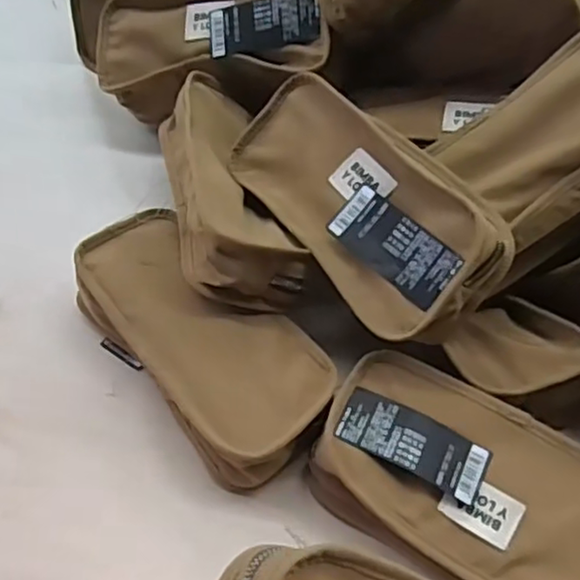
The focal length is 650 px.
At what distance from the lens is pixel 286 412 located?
365mm

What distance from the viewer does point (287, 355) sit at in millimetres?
389

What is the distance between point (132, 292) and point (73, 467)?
0.368 feet

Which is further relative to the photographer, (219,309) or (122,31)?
(122,31)

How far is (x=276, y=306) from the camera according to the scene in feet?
1.341

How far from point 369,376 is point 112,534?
0.173m

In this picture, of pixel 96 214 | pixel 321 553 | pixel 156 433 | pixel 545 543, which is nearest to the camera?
pixel 321 553

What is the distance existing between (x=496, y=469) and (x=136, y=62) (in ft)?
1.288

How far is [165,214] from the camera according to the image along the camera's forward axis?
44.3cm

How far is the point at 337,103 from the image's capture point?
420 millimetres

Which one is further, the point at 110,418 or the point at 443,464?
the point at 110,418

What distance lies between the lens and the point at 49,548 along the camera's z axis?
1.141 ft

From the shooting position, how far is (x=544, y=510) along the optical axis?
1.153 feet

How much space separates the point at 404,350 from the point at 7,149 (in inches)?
14.59

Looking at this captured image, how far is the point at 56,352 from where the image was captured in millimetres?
430

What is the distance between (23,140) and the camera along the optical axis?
21.20 inches

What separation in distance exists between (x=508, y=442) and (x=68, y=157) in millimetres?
396

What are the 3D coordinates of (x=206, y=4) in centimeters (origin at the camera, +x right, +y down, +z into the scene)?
(-6.5, -21.5, 49.3)

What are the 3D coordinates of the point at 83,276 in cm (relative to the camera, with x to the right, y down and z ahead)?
(-13.2, -0.8, 40.2)

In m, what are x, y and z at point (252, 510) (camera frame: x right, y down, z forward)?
(-0.023, 0.130, 0.378)

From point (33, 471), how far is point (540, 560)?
286 millimetres

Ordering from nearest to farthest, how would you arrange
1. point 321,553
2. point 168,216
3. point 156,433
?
point 321,553
point 156,433
point 168,216

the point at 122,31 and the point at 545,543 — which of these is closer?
the point at 545,543
